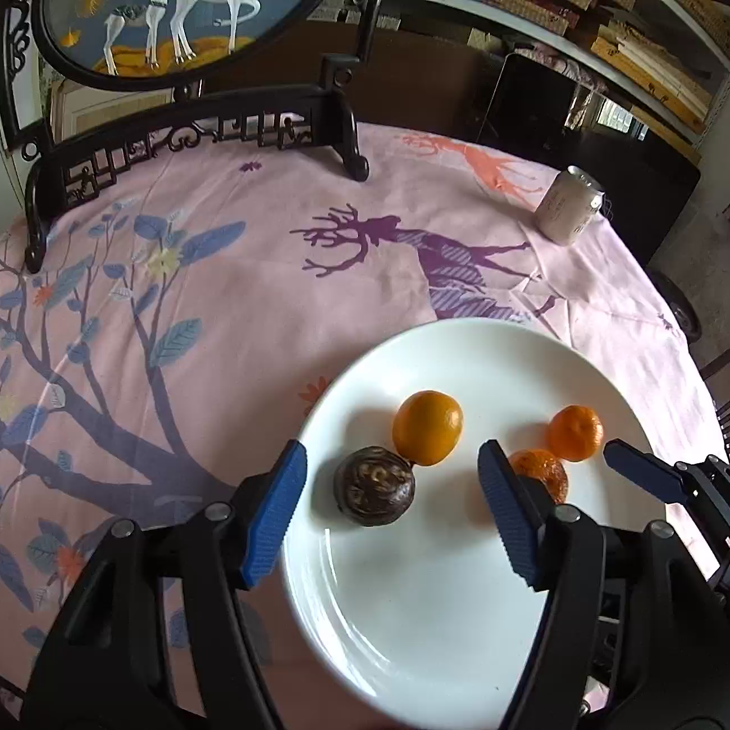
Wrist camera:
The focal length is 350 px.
1. Is the yellow-orange citrus less than 70 mm wide from edge to edge?
yes
2. where is the dark passion fruit at (374,486) relative to the yellow-orange citrus at (427,427) in camera left/right, up/down, forward/back terms? No need to be exact.
26 mm to the left, 26 mm down, 14 mm back
